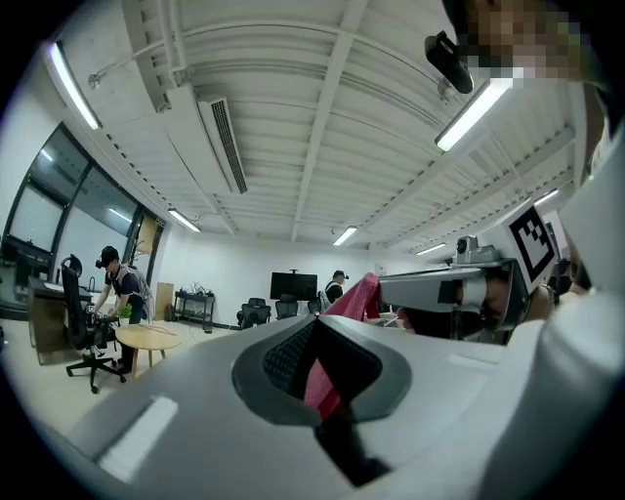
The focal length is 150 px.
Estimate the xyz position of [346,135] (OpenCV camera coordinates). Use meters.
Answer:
(0.368, -1.233, 1.546)

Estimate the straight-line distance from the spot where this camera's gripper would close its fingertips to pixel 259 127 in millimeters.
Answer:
2018

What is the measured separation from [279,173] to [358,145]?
1.187m

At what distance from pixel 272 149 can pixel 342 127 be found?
91.8cm

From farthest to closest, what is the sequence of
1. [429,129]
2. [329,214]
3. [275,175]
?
[329,214] → [275,175] → [429,129]

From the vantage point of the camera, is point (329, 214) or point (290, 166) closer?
point (290, 166)

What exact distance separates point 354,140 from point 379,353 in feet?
6.690

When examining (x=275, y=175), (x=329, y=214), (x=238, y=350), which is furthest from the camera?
(x=329, y=214)

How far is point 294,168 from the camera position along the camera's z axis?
201.0 cm

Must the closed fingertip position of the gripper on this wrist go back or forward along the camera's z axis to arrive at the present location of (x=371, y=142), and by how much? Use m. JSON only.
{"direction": "forward", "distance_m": 1.489}

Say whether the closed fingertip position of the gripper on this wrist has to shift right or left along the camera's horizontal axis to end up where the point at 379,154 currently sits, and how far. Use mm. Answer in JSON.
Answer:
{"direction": "right", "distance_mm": 853}

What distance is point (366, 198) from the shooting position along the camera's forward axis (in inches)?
100.03

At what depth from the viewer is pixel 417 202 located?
2.489 m

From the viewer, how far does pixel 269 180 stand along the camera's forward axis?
2201mm

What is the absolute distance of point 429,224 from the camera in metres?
3.003

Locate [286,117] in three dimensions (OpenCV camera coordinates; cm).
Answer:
(-32.2, -133.8, 135.8)

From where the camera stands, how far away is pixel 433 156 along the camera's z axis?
1.613 m

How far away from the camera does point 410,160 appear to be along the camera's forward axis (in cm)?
175.6

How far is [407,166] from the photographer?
1.854 m

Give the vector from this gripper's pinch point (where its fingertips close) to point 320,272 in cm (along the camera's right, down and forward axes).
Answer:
(14.0, 93.4, 394.2)

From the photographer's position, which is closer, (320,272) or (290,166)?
(290,166)

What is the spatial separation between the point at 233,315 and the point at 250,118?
387.0cm

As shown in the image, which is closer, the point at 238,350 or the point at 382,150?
the point at 238,350

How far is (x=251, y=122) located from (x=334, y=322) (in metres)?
2.045

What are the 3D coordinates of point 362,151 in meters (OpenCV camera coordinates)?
(0.621, -1.131, 1.733)

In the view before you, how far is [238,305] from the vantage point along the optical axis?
3.171m

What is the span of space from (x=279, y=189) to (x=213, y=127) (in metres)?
1.378
